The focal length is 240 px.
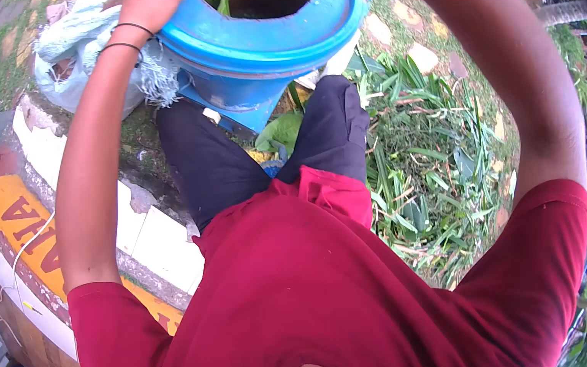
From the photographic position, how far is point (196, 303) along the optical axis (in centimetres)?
24.5

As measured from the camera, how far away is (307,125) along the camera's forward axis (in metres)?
0.59

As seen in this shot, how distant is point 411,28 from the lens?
112.5 centimetres

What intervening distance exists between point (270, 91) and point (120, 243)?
0.92m

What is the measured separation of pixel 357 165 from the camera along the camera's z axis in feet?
1.69

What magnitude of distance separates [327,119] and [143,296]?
102.3 cm

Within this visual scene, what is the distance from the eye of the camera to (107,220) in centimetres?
19.3

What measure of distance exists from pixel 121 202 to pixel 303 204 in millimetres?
809

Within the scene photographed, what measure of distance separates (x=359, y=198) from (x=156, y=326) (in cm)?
42.7

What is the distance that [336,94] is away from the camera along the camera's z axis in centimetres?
56.3

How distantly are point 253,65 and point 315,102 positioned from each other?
1.244ft

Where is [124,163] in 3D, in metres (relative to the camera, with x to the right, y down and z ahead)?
(-0.761, -0.098, 0.862)

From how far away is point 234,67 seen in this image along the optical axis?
0.768ft

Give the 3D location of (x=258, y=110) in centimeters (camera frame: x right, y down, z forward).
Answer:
(-9.3, -20.1, 62.3)

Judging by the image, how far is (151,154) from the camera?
3.117 ft

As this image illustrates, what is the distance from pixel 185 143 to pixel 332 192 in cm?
33.2

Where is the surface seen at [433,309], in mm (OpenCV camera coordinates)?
(128, 111, 160)

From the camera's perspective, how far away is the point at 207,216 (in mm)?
486
